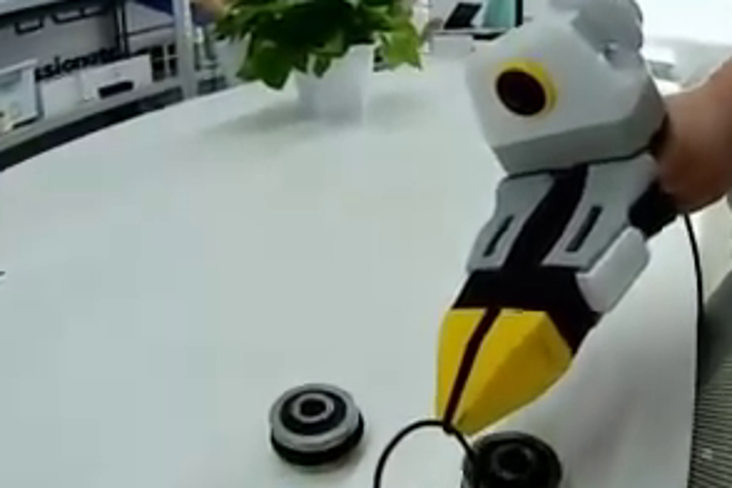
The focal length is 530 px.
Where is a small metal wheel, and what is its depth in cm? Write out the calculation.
Pixel: (319, 424)
Opposite edges: (270, 425), (362, 425)
Apparent size = 362 − 270 = 92 px
True size ≈ 4.2 cm
Distance from the camera = focal length × true size ÷ apparent size = 530 × 4.2 ÷ 92 = 24.2 cm
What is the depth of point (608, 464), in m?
0.233
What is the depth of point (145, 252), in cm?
42.0
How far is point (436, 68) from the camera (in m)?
1.436
